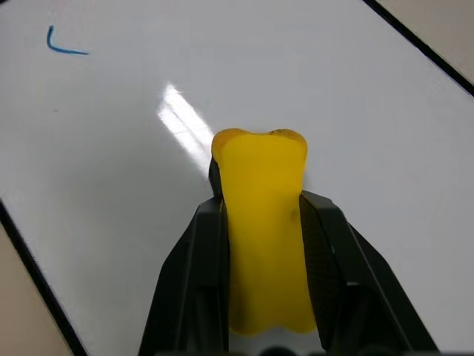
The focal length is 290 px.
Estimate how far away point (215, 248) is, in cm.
6.8
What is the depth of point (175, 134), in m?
0.139
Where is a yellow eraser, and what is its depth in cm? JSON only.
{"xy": [261, 223], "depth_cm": 9.2}
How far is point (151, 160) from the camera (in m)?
0.135
